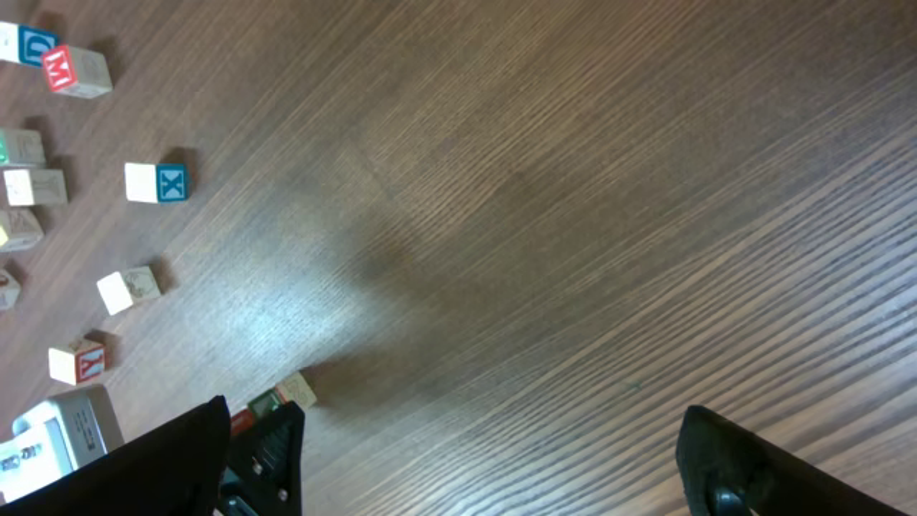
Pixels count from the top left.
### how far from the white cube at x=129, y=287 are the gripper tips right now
around 40.2 cm

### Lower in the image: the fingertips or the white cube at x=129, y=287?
the fingertips

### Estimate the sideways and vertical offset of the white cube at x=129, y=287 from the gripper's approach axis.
left: 27.6 cm, down: 11.3 cm

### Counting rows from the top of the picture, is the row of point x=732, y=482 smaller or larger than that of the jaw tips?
larger

